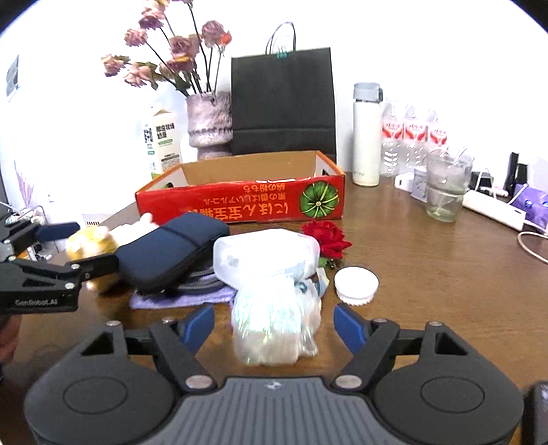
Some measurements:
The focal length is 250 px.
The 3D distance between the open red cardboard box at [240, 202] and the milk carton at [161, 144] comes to 14 inches.
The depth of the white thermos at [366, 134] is 19 inches.
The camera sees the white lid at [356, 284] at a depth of 9 inches.
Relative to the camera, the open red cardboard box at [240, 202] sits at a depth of 15 inches.
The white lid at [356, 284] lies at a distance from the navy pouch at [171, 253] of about 7 inches.
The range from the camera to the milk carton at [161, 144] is 22 inches.
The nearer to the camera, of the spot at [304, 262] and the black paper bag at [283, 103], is the spot at [304, 262].
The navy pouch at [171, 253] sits 9 inches from the camera.
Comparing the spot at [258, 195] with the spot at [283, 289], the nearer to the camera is the spot at [283, 289].
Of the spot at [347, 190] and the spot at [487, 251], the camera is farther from the spot at [347, 190].
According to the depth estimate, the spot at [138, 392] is 2 inches from the camera.
